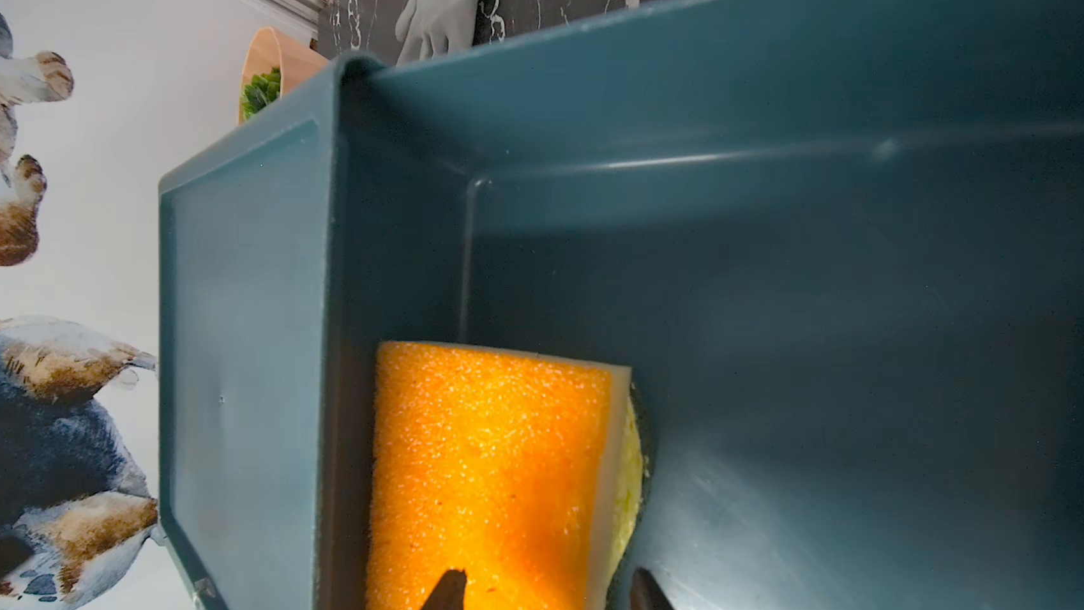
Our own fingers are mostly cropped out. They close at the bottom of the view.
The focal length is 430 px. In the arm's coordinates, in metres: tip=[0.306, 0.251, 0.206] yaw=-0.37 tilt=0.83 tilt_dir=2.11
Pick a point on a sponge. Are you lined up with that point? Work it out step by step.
Sponge: pixel (482, 487)
Spot straight below the gripper: (550, 591)
Error right in the picture ≈ -0.015 m
Error up in the picture ≈ 0.020 m
Picture right, in the arm's axes = (cos(yaw), sin(yaw)) = (cos(-0.37), sin(-0.37)) = (0.932, -0.362)
Picture up, in the arm's axes = (-sin(yaw), cos(yaw)) = (0.362, 0.932)
Move = error right * picture right + error up * picture up = -0.015 * (0.932, -0.362) + 0.020 * (0.362, 0.932) = (-0.007, 0.024) m
Goal = tip + move = (0.306, 0.251) + (-0.007, 0.024) = (0.299, 0.275) m
Length of the move = sqrt((-0.007)^2 + 0.024^2) = 0.025 m
Lined up (within 0.02 m)? 0.025 >= 0.02, so no
